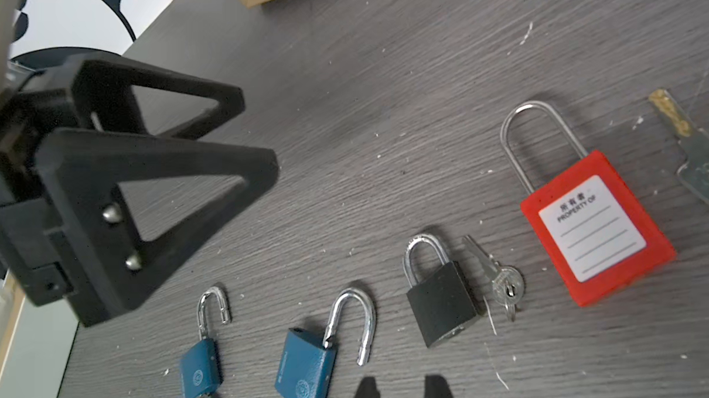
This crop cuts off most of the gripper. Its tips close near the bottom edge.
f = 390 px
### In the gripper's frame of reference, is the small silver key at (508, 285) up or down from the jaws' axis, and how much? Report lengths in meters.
0.040 m down

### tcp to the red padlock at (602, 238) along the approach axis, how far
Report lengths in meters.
around 0.059 m

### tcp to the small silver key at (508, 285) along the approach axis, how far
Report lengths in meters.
around 0.080 m

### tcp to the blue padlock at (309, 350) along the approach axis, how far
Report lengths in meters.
around 0.103 m

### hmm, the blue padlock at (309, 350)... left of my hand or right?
left

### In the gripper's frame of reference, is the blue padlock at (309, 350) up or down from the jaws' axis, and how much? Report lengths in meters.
0.107 m down

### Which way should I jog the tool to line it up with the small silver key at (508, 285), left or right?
right

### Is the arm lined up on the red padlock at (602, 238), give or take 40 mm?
no

